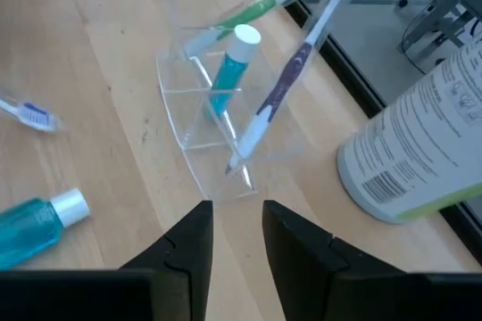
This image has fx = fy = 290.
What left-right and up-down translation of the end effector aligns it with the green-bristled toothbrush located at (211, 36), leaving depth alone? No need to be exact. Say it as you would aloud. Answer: left nine millimetres, up seventy-one millimetres
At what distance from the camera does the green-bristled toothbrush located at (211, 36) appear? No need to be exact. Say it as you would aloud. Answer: two hundred fifty-seven millimetres
